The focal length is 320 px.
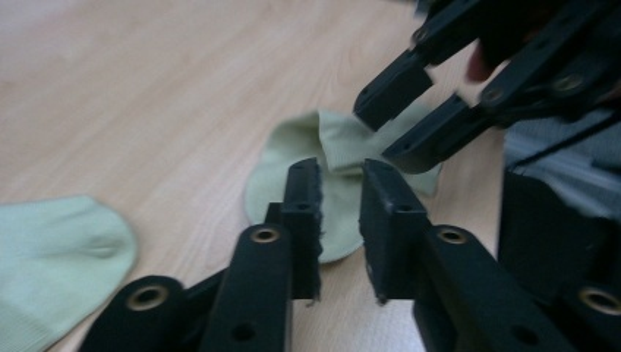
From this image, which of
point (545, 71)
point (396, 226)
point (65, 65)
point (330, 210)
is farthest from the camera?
point (65, 65)

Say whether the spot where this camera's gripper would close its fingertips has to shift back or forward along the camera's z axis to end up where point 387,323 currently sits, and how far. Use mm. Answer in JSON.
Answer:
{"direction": "forward", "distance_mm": 24}

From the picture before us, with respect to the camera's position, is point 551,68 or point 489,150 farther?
point 489,150

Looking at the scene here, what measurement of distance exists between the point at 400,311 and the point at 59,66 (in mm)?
308

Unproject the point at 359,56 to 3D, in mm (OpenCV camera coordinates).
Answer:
(43, -106, 280)

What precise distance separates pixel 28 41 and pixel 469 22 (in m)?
0.351

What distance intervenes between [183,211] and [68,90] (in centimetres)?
15.5

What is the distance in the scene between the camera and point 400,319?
0.455 ft

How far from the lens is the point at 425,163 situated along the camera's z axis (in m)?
0.142

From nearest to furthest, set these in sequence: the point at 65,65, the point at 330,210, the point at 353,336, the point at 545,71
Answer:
the point at 545,71, the point at 353,336, the point at 330,210, the point at 65,65

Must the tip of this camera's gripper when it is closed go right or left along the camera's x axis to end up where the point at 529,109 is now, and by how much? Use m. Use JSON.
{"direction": "right", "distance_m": 0.069}

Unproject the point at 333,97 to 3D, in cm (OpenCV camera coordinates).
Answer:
(1.7, -5.9, 23.9)

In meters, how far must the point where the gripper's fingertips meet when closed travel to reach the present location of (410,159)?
0.045

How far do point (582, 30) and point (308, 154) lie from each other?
0.134 metres

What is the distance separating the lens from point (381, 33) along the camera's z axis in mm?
311

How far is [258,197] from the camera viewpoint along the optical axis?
173 mm

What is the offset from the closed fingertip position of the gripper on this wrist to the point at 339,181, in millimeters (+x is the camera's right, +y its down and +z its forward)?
(6, -5, 67)

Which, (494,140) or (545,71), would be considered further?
(494,140)

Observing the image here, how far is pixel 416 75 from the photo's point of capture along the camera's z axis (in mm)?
155

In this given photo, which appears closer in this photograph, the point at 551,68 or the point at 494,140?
the point at 551,68

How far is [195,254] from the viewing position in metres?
0.155

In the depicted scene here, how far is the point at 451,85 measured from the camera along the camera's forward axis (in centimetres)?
25.4

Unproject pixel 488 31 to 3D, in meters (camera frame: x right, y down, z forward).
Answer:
(0.087, -0.071, 0.155)

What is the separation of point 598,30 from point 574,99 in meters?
0.025

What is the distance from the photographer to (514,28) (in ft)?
0.505

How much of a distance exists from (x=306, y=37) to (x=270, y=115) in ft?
0.390

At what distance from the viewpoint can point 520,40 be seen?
6.18 inches
